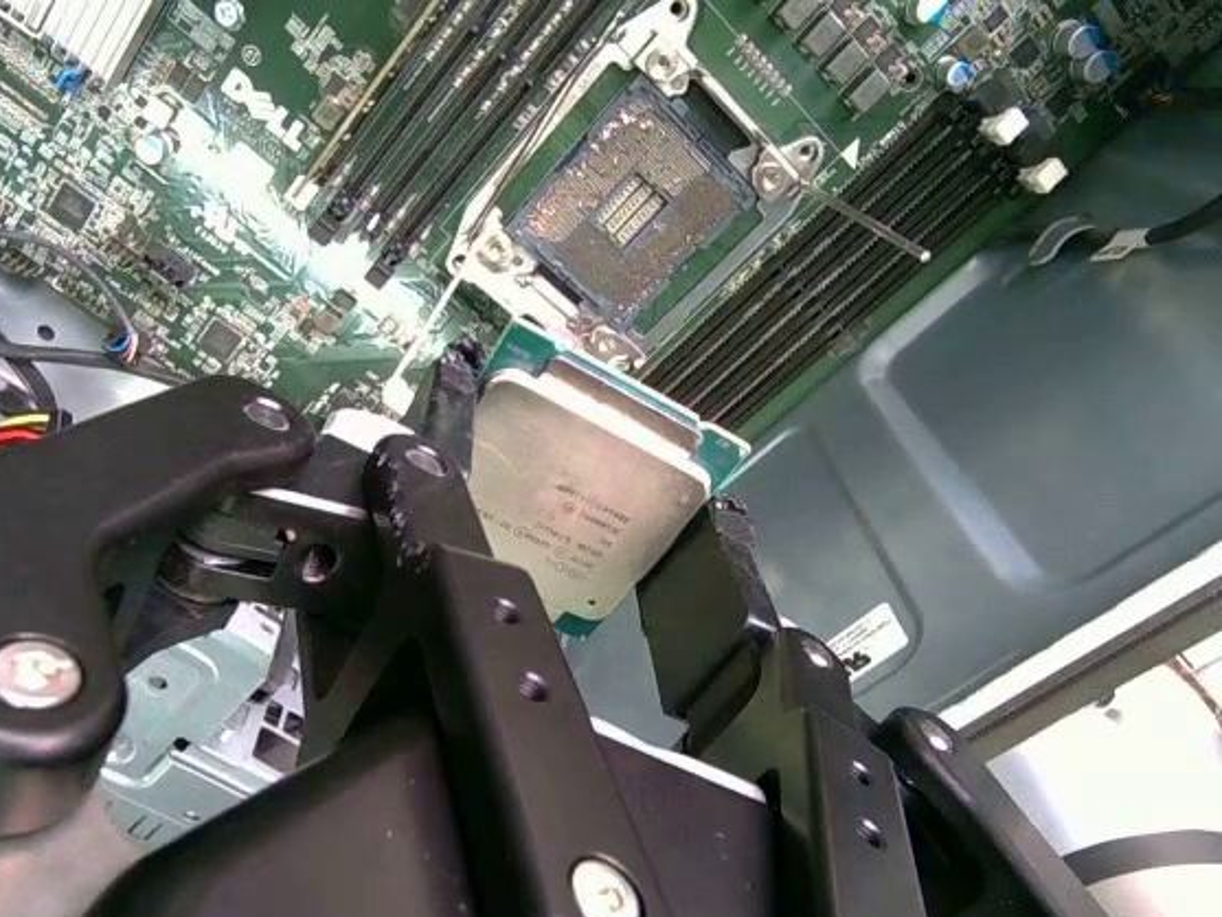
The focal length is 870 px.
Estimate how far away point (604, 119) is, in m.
0.250
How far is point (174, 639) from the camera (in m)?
0.102
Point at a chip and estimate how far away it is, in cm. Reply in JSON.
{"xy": [643, 191], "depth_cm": 26.2}
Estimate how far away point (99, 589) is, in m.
0.071
